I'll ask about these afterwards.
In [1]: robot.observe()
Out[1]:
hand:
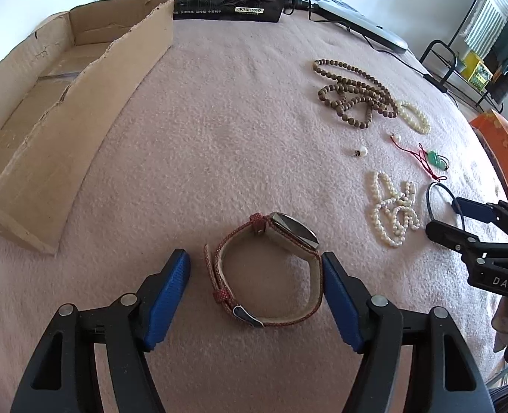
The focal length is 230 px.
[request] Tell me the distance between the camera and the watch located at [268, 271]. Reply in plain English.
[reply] The distance between the camera and the watch located at [268, 271] comes out to 12.2 centimetres.
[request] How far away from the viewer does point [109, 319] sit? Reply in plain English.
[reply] The camera sees point [109, 319] at a depth of 6.1 centimetres.
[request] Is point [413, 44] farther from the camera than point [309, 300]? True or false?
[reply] true
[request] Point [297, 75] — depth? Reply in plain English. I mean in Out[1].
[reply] The range from the camera to point [297, 75] is 21.1 centimetres.
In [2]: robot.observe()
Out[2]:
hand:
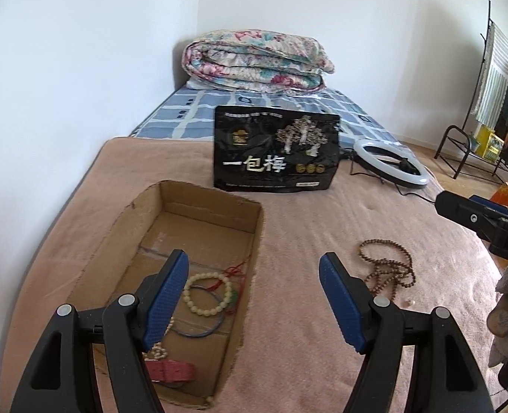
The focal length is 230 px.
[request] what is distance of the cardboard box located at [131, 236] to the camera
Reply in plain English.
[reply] The cardboard box located at [131, 236] sits 27.8 centimetres from the camera.
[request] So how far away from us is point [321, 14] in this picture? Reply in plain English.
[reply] Looking through the camera, point [321, 14] is about 108.2 centimetres away.
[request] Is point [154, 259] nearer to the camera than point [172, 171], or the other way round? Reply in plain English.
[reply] Looking at point [172, 171] and point [154, 259], what sits nearer the lens is point [154, 259].
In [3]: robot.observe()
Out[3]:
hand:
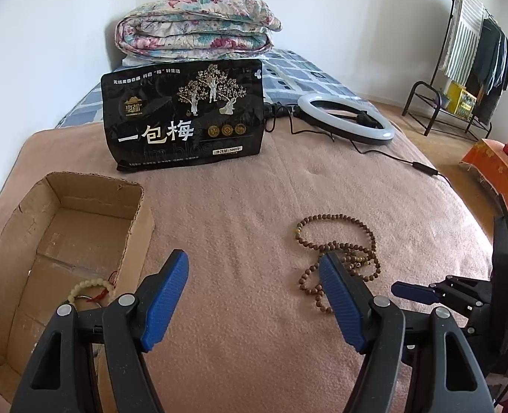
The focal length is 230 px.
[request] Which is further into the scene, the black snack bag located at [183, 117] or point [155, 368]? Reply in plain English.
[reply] Looking at the black snack bag located at [183, 117] and point [155, 368], the one further back is the black snack bag located at [183, 117].
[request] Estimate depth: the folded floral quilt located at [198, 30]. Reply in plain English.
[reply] The estimated depth of the folded floral quilt located at [198, 30] from the camera is 75.9 centimetres.
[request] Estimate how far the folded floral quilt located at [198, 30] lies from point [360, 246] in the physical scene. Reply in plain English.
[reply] The 3D distance between point [360, 246] and the folded floral quilt located at [198, 30] comes to 101.7 centimetres.
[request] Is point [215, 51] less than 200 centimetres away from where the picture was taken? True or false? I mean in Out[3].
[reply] true
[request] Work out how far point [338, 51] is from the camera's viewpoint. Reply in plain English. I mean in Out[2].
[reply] Point [338, 51] is at a depth of 126.1 centimetres.
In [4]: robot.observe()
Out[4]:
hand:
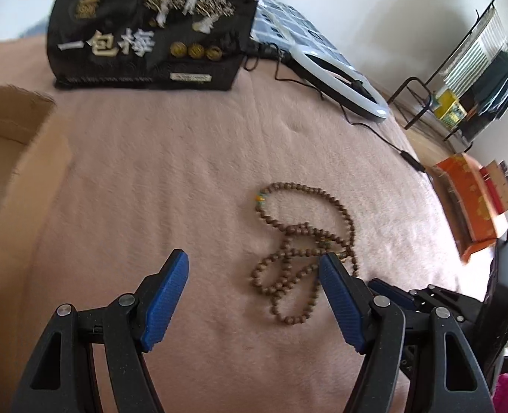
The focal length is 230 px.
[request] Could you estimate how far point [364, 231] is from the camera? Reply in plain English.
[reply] Measured from the camera, point [364, 231] is 23.5 centimetres away.
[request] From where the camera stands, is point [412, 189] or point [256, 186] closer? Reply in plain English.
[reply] Comparing point [412, 189] and point [256, 186], the smaller distance from the camera belongs to point [256, 186].
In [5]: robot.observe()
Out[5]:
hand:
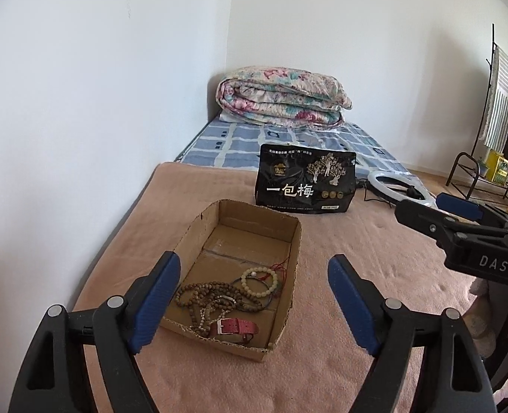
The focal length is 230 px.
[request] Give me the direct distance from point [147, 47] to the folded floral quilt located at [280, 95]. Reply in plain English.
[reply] Between point [147, 47] and the folded floral quilt located at [280, 95], the distance is 83.5 centimetres.
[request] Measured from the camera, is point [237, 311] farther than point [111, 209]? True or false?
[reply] false
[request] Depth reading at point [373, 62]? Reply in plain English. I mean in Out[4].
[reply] The depth of point [373, 62] is 143.2 centimetres.
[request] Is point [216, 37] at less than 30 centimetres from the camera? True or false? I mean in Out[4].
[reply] true
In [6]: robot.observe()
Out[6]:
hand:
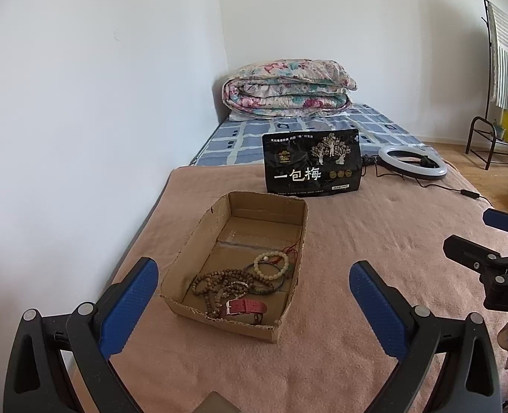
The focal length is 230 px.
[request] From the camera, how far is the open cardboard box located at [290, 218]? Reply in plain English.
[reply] In camera coordinates, the open cardboard box located at [290, 218] has a depth of 45.1 centimetres.
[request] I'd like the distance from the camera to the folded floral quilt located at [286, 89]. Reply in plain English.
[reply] The camera sees the folded floral quilt located at [286, 89] at a depth of 110.8 centimetres.
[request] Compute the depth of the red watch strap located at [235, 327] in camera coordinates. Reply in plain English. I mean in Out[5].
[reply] The distance between the lens and the red watch strap located at [235, 327] is 23.8 centimetres.
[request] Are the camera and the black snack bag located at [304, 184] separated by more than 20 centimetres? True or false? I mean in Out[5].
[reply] true
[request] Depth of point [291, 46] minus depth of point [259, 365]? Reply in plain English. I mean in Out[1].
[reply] The distance from the camera to point [291, 46] exceeds that to point [259, 365] by 14.8 centimetres.
